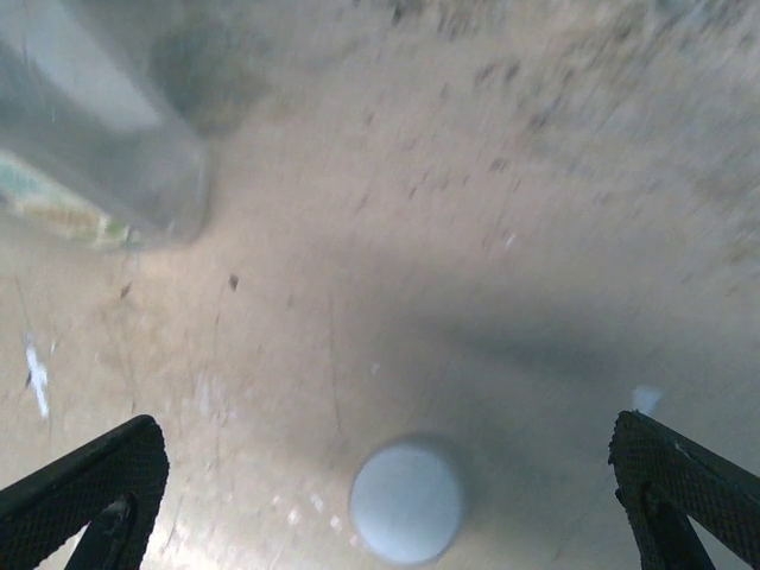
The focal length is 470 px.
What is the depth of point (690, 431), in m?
0.159
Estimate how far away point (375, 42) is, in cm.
22.3
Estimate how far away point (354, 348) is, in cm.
18.2
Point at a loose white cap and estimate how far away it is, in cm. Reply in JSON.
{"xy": [406, 500], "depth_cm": 15.5}
